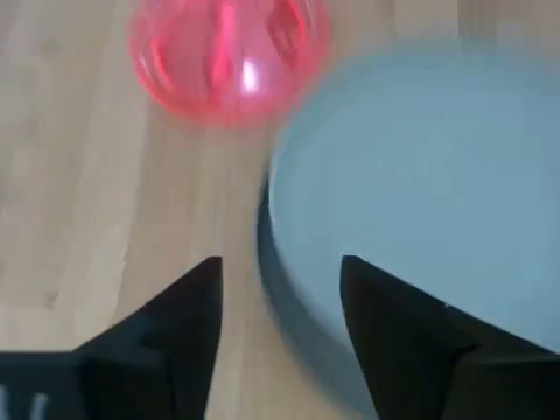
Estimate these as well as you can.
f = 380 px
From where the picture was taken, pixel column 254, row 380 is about 24.4 cm away.
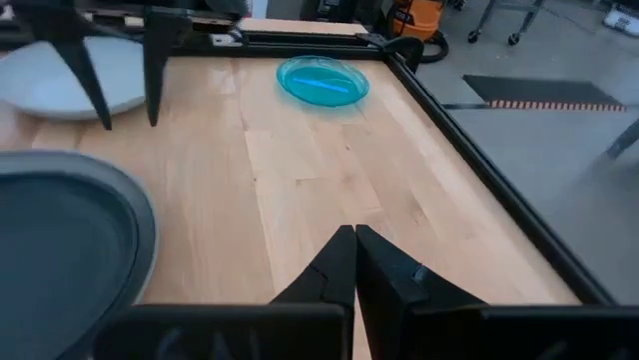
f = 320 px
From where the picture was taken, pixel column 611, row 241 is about 164.0 cm away.
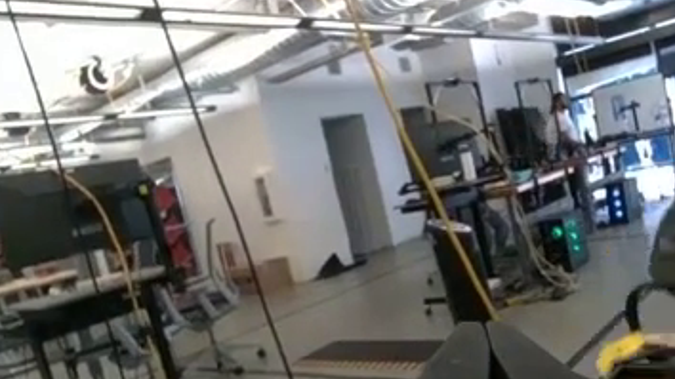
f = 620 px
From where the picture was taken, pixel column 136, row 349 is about 351.4 cm away.
